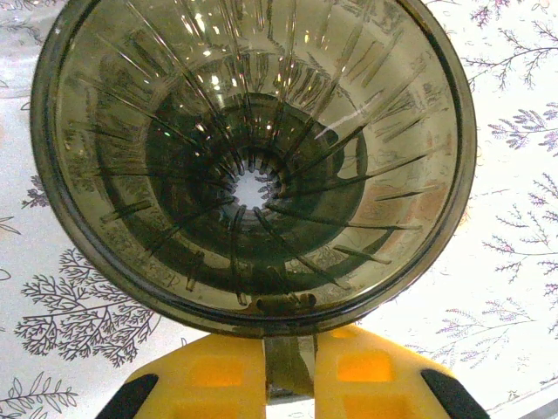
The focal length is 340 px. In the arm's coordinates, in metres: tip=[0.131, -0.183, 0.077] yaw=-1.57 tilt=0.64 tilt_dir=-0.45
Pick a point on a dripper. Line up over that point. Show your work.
Dripper: at (254, 167)
Spot straight below the gripper: (288, 334)
Gap right in the image ≈ 0.002 m
Gap up in the image ≈ 0.059 m
Image right, in the arm's axes = (cos(yaw), sin(yaw)) = (cos(-1.57), sin(-1.57)) = (0.001, -1.000)
Image up, in the arm's axes = (-sin(yaw), cos(yaw)) = (1.000, 0.001)
Move = gap right × image right + gap up × image up = 0.002 × (0.001, -1.000) + 0.059 × (1.000, 0.001) = (0.059, -0.002) m
Target = tip + move = (0.131, -0.183) + (0.059, -0.002) = (0.190, -0.185) m
Length of the move = √(0.059² + (-0.002)²) = 0.059 m
Already lined up (within 0.02 m)? 0.059 ≥ 0.02, so no
